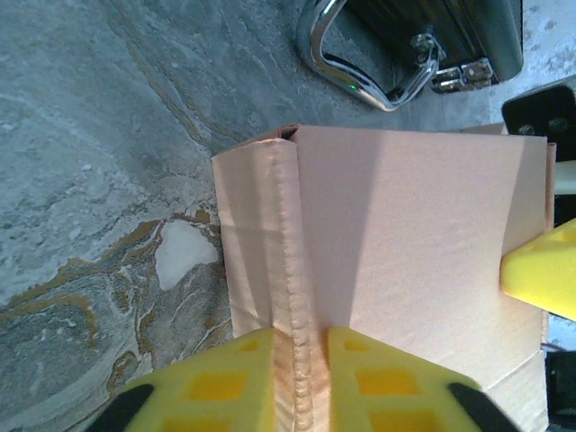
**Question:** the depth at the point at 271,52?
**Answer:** Depth: 133 millimeters.

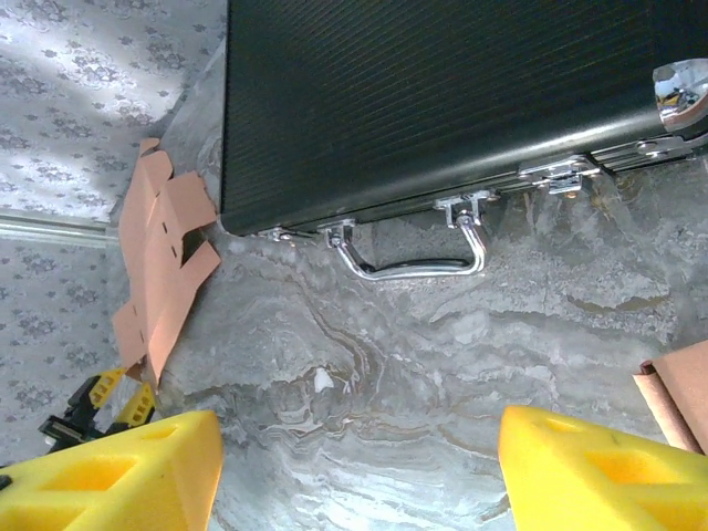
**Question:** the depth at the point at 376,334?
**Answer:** Depth: 289 millimeters.

